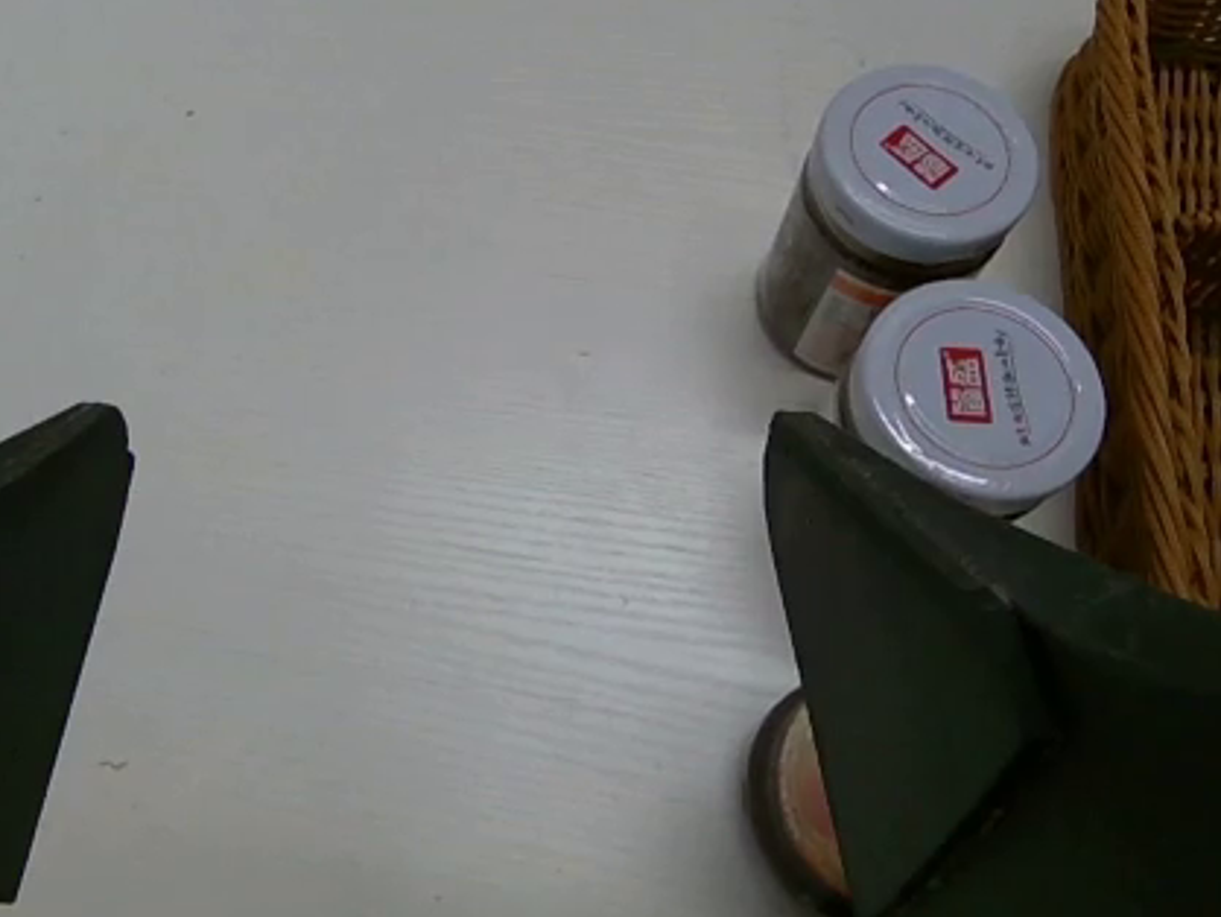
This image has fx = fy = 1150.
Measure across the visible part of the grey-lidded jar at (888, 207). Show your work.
Physical span ≈ 10.6 cm
Edge pixels: (780, 349), (983, 85)
Apparent span = √((983 − 780)² + (349 − 85)²) = 333 px
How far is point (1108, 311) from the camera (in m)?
0.36
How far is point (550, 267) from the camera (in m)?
0.41
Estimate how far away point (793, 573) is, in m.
0.14
